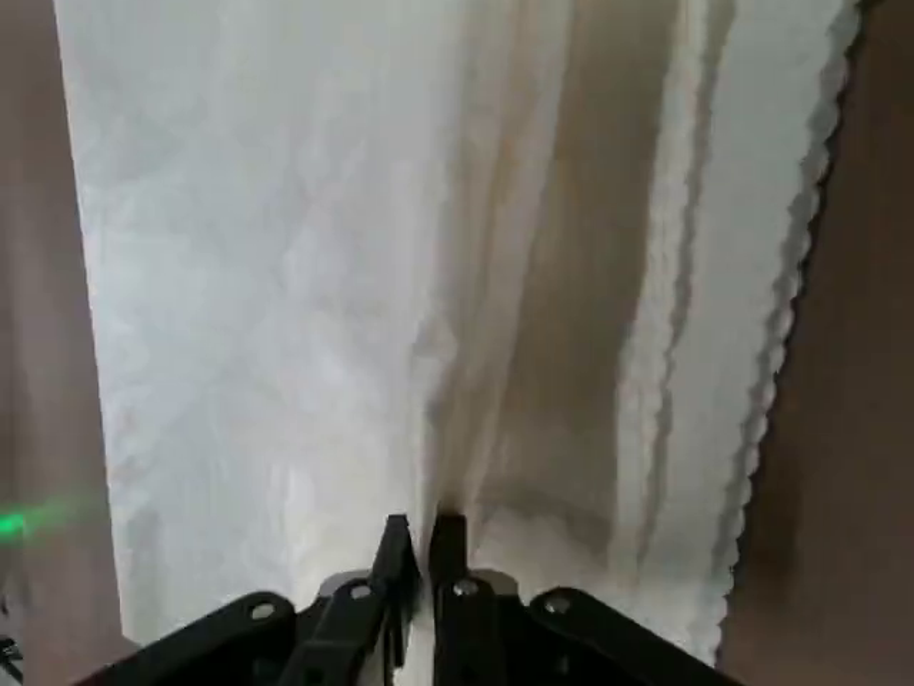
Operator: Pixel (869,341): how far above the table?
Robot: Measured up from the table, pixel (869,341) is at 0.0cm.
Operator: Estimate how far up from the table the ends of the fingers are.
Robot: The tool tip's height over the table is 1.5cm.
